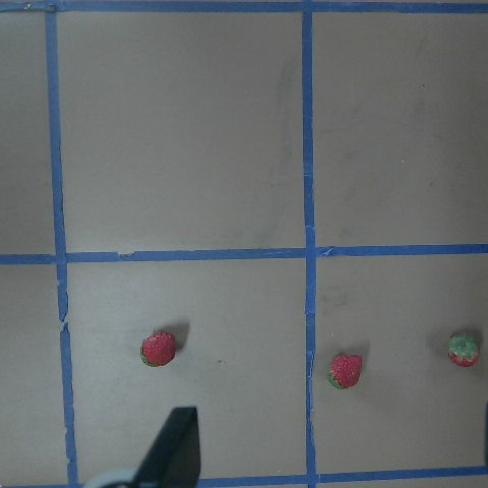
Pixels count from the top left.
Teleop here, how wide is the strawberry at (x=158, y=348) so I can set the jaws?
a. 2.2 inches
b. 4.2 inches
c. 1.2 inches
=> c. 1.2 inches
How far off is the strawberry at (x=158, y=348) from whoever took this picture?
a. 69.9 inches
b. 17.5 inches
c. 44.0 inches
d. 27.7 inches
=> b. 17.5 inches
